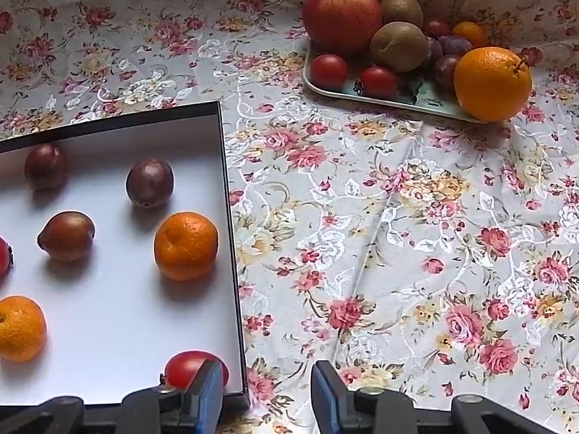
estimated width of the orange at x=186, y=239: 3.9cm.
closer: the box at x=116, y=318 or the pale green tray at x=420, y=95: The box.
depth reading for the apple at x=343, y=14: 34.4cm.
